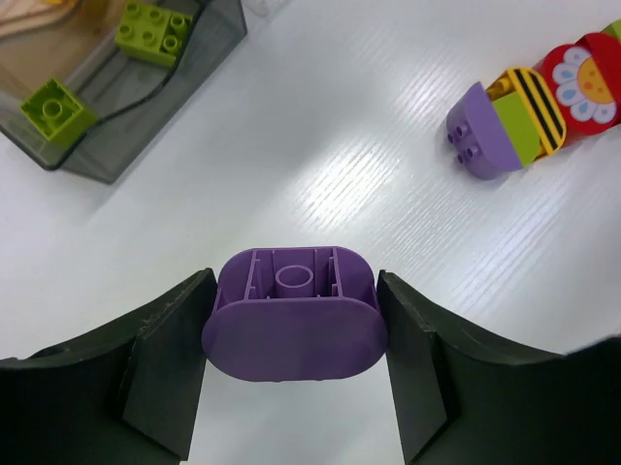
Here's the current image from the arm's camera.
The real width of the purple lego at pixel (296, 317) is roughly 5 cm.
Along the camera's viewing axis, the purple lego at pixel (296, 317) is 12 cm out.
